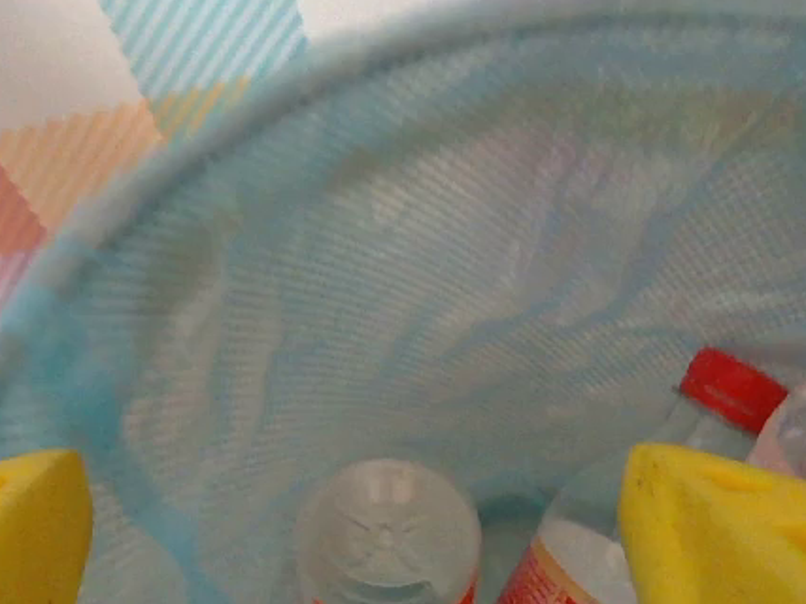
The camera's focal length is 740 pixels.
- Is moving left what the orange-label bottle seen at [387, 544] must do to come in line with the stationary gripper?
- yes
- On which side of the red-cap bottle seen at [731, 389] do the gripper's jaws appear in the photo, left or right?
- left
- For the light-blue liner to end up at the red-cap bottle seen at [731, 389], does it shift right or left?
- right
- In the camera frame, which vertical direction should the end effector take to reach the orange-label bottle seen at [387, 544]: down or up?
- down
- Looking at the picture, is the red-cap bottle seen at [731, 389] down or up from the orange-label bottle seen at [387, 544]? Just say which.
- up
